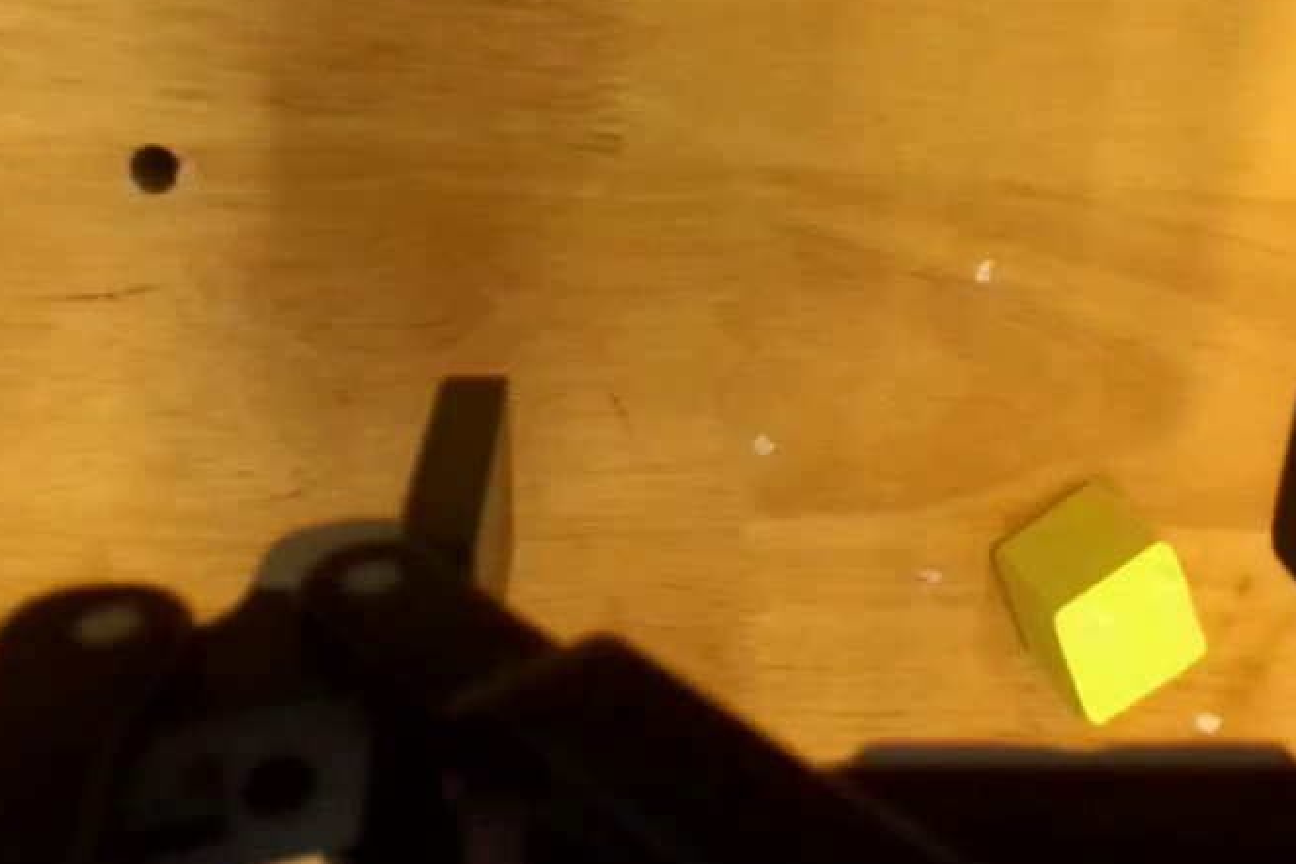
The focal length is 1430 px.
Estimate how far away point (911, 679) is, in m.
0.33
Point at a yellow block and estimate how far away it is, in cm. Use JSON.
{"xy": [1091, 575], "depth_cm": 30.3}
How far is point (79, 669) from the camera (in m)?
0.10
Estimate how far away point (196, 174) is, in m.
0.28
